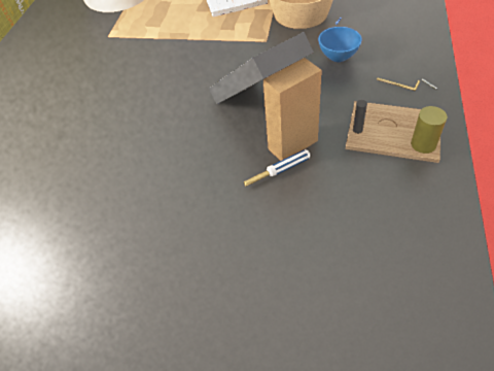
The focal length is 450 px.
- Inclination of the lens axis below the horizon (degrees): 52 degrees
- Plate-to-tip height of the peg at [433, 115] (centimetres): 6.7 centimeters
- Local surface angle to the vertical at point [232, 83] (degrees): 0 degrees
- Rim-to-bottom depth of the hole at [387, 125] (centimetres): 0.4 centimeters
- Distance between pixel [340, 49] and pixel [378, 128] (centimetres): 23.6 centimeters
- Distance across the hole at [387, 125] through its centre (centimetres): 3.4 centimeters
